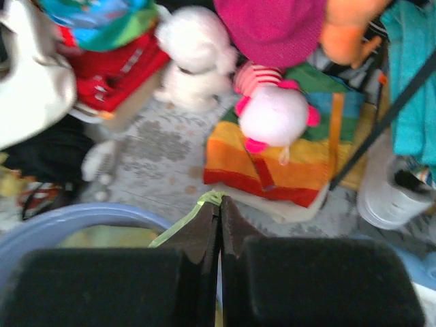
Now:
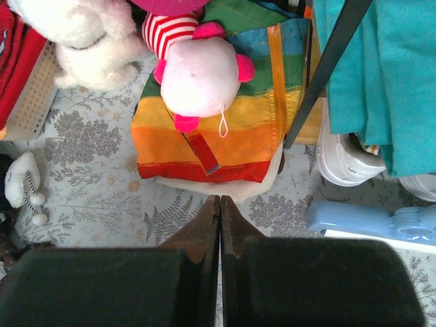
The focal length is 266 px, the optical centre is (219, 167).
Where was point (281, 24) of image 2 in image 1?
[345, 94]
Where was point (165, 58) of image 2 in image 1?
[250, 96]
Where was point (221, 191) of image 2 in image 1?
[271, 207]
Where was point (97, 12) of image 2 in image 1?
[217, 50]
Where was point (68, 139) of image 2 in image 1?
[144, 140]
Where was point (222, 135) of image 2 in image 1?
[281, 163]
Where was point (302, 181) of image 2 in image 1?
[340, 221]
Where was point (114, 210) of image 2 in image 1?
[167, 205]
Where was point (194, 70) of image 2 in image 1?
[276, 106]
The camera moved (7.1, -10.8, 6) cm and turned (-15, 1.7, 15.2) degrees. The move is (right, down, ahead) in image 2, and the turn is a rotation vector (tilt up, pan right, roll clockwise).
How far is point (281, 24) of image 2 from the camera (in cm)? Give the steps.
In image 1: (345, 94)
Lens distortion: small
With the camera's turn undone = (345, 94) rotated by (15, -1.7, -15.2) degrees = (316, -21)
Shift in y = -21 - 24 = -45 px
Pixels from centre = -21 - 167 = -188 px
Depth = (focal length × move down - pixels from centre × move ahead) / shift = (266 × (-10.8) - (-188) × 6) / (-45) = (-2872.8 - (-1128)) / (-45) = -1744.8 / (-45) = 38.8 cm
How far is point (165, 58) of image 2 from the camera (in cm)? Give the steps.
In image 1: (250, 96)
Lens distortion: small
With the camera's turn undone = (250, 96) rotated by (15, -1.7, -15.2) degrees = (213, 9)
Shift in y = 9 - 58 = -49 px
Pixels from centre = 9 - 167 = -158 px
Depth = (focal length × move down - pixels from centre × move ahead) / shift = (266 × (-10.8) - (-158) × 6) / (-49) = (-2872.8 - (-948)) / (-49) = -1924.8 / (-49) = 39.3 cm
